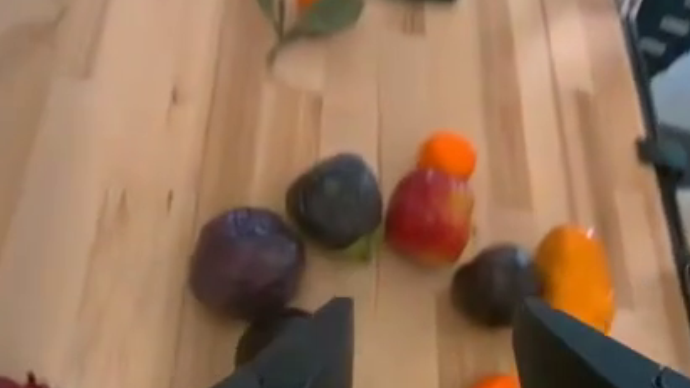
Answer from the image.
range to the plums near (244, 261) from gripper tips	7.6 in
